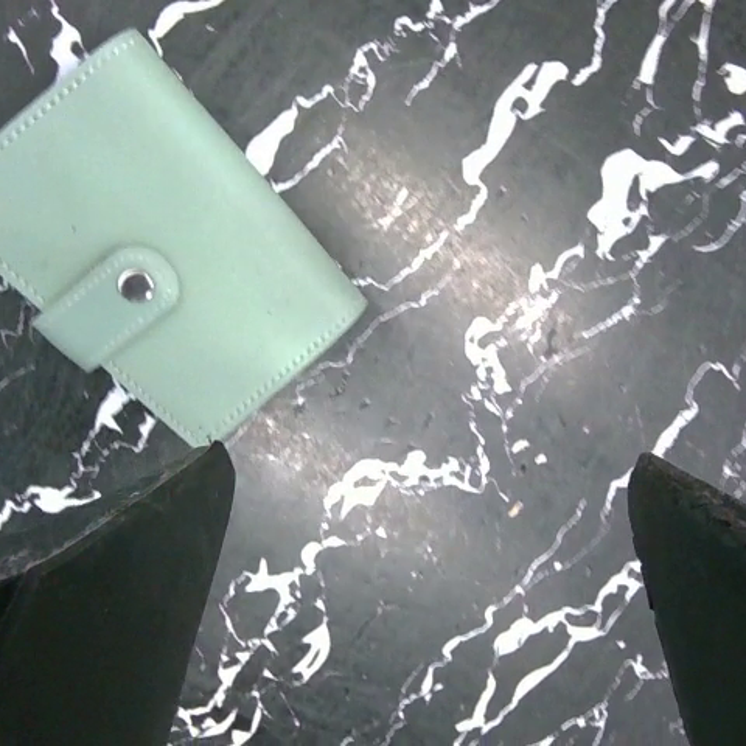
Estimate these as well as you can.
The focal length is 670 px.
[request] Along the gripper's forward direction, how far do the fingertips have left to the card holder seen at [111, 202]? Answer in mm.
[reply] 78 mm.
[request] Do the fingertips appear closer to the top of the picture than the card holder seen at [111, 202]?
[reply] No.
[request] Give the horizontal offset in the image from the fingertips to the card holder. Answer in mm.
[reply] 90 mm to the left.
